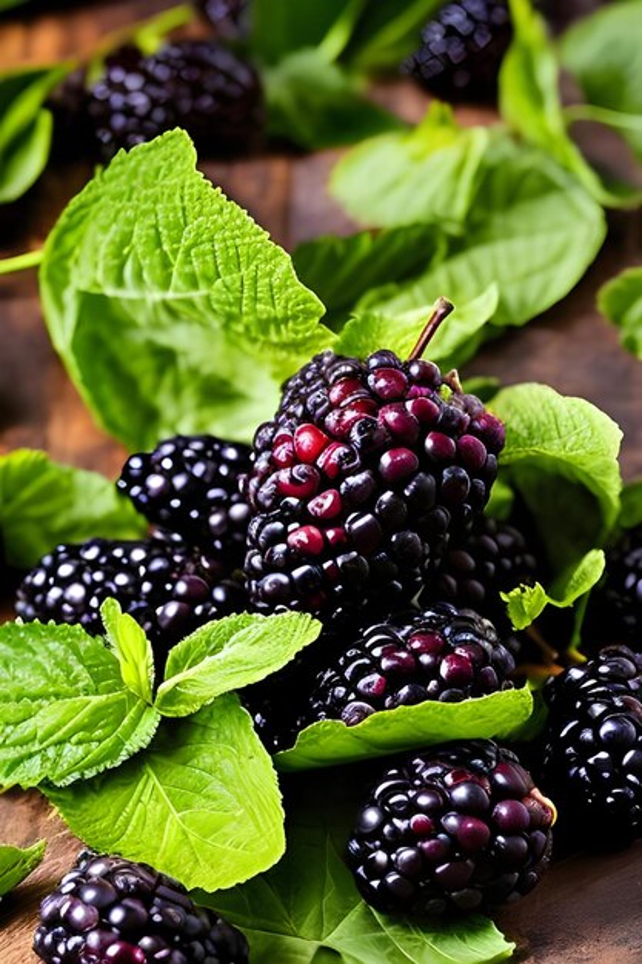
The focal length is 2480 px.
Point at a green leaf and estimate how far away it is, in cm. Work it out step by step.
Location: (173, 301)
Edges: (105, 171), (247, 436)
Span in the image = √((247 − 105)² + (436 − 171)²) = 301 px
Actual span ≈ 3.2 cm
Distance = focal length × actual span ÷ span in the image = 2480 × 3.2 ÷ 301 = 26.4 cm
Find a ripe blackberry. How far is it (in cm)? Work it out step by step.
Location: (365, 481)
Edges: (264, 607), (448, 305)
Span in the image = √((448 − 264)² + (607 − 305)²) = 354 px
Actual span ≈ 3.3 cm
Distance = focal length × actual span ÷ span in the image = 2480 × 3.3 ÷ 354 = 23.1 cm
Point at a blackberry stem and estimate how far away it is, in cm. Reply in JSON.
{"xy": [431, 327], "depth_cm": 24.5}
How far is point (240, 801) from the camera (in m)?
0.23
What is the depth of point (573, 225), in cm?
30.7
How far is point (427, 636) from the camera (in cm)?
22.9
